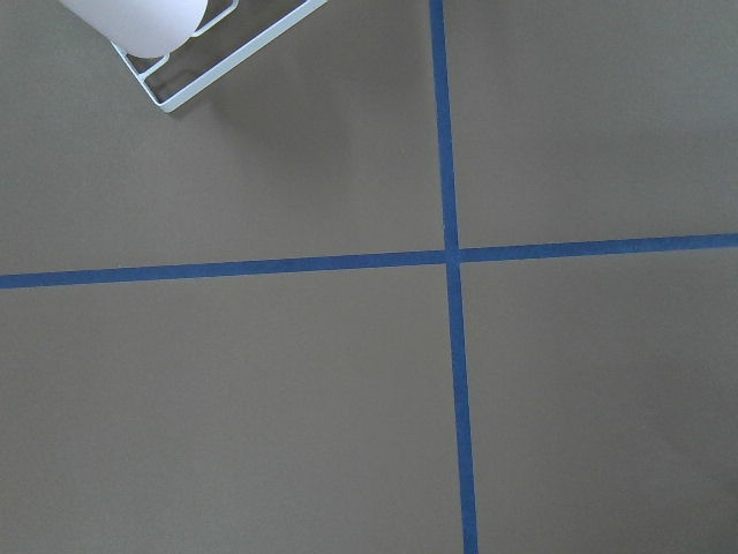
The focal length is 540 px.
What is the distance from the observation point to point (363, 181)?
39.1 centimetres

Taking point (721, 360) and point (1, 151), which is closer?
point (721, 360)

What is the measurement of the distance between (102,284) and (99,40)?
0.186m

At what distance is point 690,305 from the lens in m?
0.375

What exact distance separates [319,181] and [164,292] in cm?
14.0

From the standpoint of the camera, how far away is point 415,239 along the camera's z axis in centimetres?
38.7

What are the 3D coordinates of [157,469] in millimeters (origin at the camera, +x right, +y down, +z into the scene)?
(-153, 137, 387)

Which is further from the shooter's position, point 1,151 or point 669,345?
point 1,151

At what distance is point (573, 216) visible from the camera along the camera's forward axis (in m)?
0.382

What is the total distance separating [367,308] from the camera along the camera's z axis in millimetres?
386

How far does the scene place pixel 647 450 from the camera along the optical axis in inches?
14.62

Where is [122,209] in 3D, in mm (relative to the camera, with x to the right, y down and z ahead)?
(-183, -52, 398)

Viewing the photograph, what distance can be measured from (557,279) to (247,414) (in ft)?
0.793

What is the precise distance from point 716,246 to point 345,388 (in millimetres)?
281

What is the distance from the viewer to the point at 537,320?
1.245 ft

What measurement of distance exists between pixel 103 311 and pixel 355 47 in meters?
0.269

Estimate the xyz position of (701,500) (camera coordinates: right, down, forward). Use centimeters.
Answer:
(22.9, 15.2, 36.8)

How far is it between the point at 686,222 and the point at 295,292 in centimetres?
28.2

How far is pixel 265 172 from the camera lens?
395 millimetres

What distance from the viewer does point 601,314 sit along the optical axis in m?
0.378
